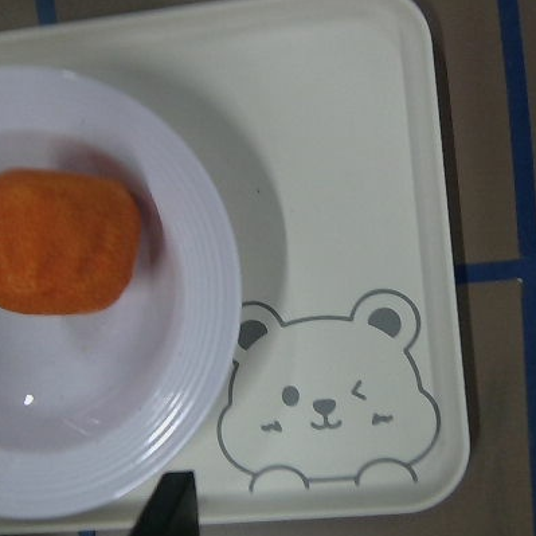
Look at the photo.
Which way, and how far, should the hand shift sideways to be centered on the white round plate @ column 40, row 415?
[A] right 0.17m [B] left 0.17m
[B] left 0.17m

Determine if the end effector, advanced 0.082m along its pointing direction, would still be short of the white round plate @ column 40, row 415.
[A] No [B] Yes
[B] Yes

